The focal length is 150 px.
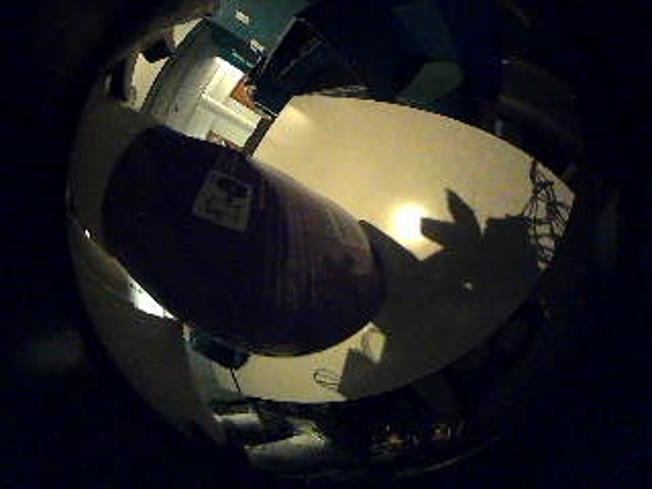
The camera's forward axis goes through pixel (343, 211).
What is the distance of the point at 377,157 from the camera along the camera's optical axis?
0.164m

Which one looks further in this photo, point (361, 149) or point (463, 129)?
point (361, 149)

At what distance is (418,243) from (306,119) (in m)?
0.366

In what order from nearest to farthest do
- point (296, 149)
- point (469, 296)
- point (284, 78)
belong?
point (469, 296) → point (296, 149) → point (284, 78)

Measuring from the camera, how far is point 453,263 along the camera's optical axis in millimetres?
90

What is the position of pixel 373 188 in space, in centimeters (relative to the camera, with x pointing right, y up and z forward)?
(3.0, 1.7, 15.5)

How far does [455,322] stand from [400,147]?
0.162 meters

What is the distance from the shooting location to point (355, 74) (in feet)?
2.368

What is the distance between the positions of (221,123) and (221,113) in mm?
370

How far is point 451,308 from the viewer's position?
79 millimetres

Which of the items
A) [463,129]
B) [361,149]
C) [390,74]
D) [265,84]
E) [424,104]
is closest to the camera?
[463,129]

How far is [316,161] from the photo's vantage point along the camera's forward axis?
0.241 meters

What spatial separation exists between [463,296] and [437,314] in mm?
23

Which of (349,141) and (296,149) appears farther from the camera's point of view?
(296,149)

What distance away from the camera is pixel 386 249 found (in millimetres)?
127

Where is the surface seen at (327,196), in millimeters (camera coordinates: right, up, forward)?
(-22, 11, 196)

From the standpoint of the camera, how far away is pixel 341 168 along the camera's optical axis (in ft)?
0.646

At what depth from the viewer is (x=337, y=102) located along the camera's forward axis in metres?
0.274

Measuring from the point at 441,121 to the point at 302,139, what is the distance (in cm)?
26.8

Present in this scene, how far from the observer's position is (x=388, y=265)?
121mm

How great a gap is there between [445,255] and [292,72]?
202.5 centimetres

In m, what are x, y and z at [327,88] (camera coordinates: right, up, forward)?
(-0.148, 1.000, 1.111)

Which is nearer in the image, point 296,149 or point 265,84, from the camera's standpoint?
point 296,149
